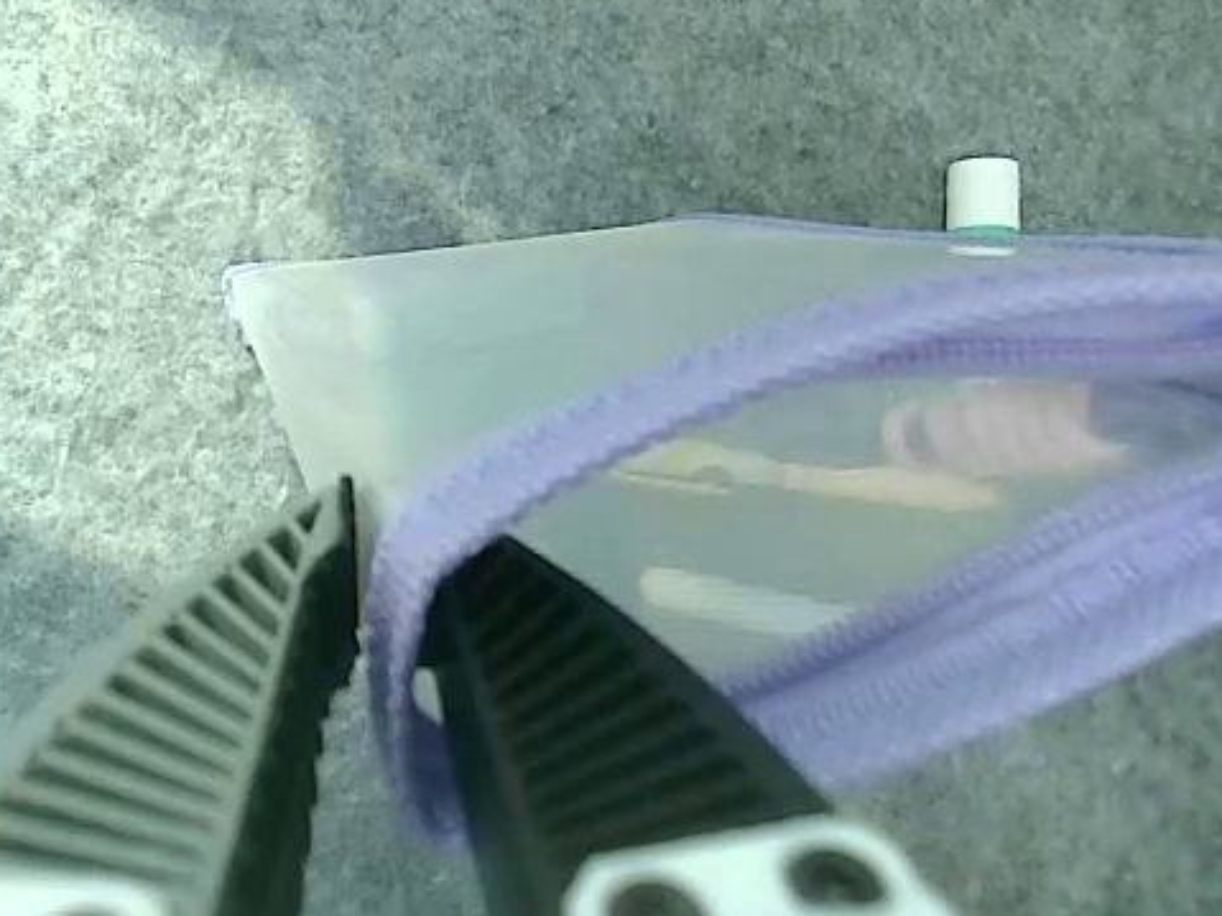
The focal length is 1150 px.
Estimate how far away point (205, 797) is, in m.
0.09
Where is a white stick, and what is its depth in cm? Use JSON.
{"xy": [751, 605], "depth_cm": 29.3}
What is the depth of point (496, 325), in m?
0.28
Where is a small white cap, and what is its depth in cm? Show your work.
Pixel: (980, 202)
Endpoints: (983, 156), (983, 230)
Size in the image = 230 − 156 = 74 px
Real size ≈ 2.2 cm
Depth = focal length × real size / size in the image = 1150 × 2.2 / 74 = 34.2 cm
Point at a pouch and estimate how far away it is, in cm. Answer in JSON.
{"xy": [480, 355], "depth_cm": 27.9}
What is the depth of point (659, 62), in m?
0.33
